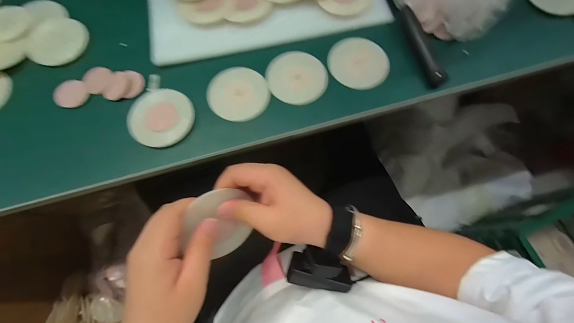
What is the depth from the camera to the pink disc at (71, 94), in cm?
36.8
